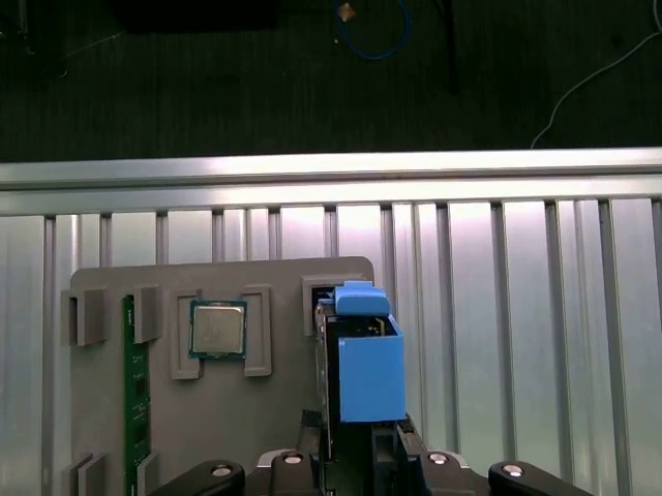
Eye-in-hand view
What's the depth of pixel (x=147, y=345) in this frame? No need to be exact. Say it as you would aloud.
Twenty-seven centimetres
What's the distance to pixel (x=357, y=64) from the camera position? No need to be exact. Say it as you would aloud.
One hundred fourteen centimetres
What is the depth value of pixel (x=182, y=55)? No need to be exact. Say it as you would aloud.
One hundred thirteen centimetres
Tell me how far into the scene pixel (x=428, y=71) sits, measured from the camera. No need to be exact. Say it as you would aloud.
One hundred fourteen centimetres
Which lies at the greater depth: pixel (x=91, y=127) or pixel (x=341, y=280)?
Pixel (x=91, y=127)
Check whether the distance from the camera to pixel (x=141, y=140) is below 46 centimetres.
No
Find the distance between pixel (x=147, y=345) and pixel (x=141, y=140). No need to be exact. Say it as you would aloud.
One hundred one centimetres
